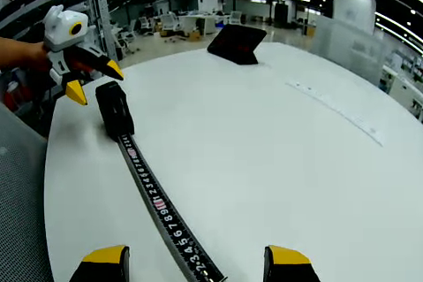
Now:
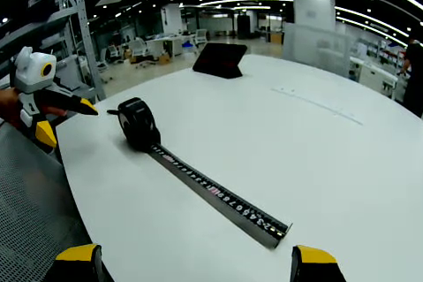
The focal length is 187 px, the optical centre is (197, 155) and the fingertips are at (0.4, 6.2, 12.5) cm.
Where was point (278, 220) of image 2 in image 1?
[215, 265]
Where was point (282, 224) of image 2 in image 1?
[218, 271]
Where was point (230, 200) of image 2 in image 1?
[172, 221]
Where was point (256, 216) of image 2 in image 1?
[193, 250]
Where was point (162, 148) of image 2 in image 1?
[132, 140]
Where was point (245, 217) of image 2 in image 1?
[180, 247]
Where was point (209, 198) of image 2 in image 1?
[153, 212]
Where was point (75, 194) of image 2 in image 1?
[46, 177]
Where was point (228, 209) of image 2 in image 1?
[165, 231]
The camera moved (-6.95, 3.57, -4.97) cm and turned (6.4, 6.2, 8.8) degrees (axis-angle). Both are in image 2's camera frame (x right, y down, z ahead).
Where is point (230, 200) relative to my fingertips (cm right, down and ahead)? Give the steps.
Same point in image 1: (172, 221)
Lens distortion: small
Corrected for the turn = (172, 221) rotated by (-6.4, -6.2, -8.8) degrees = (162, 252)
Shift in x = 162 − 230 = -68 px
Pixels from centre = 162 − 197 = -35 px
Depth = (focal length × move right − pixels from centre × move ahead) / shift = (187 × (-6.95) − (-35) × (-4.97)) / (-68) = (-1299.65 − 173.95) / (-68) = -1473.6 / (-68) = 21.7 cm
Right of the camera ≈ 4.0 cm
Down from the camera ≈ 5.4 cm
Offset = (right, down, depth) − fingertips = (4.0, 5.4, 21.7) − (0.4, 6.2, 12.5) = (3.6, -0.8, 9.2) cm
Between the fingers? no
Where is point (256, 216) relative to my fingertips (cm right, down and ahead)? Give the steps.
Same point in image 1: (193, 250)
Lens distortion: significant, but it mostly cancels in the depth
Corrected for the turn = (193, 250) rotated by (-6.4, -6.2, -8.8) degrees = (189, 279)
Shift in x = 189 − 256 = -67 px
Pixels from centre = 189 − 197 = -8 px
Depth = (focal length × move right − pixels from centre × move ahead) / shift = (187 × (-6.95) − (-8) × (-4.97)) / (-67) = (-1299.65 − 39.76) / (-67) = -1339.41 / (-67) = 20.0 cm
Right of the camera ≈ 6.8 cm
Down from the camera ≈ 7.0 cm
Offset = (right, down, depth) − fingertips = (6.8, 7.0, 20.0) − (0.4, 6.2, 12.5) = (6.4, 0.8, 7.5) cm
Between the fingers? no
